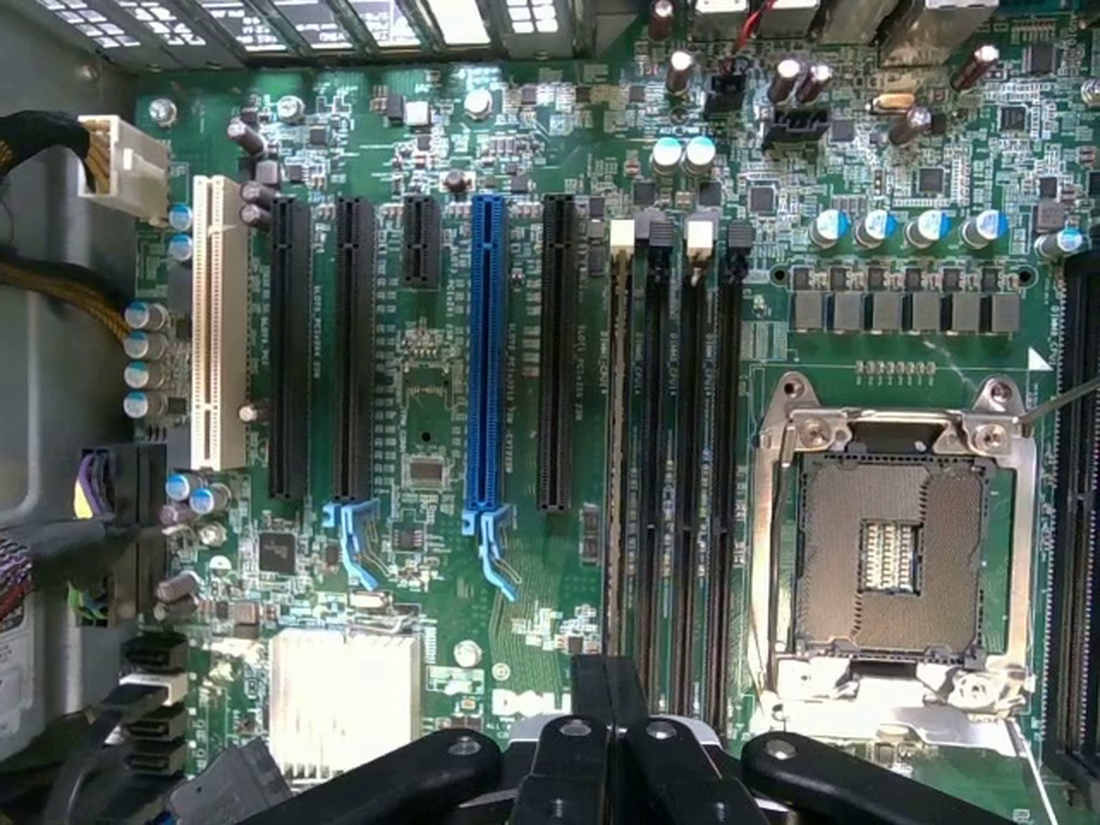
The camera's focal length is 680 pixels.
The real width of the bare CPU socket at x=894, y=550 is roughly 0.049 metres.
Measured from the camera, the bare CPU socket at x=894, y=550 is 0.192 metres away.
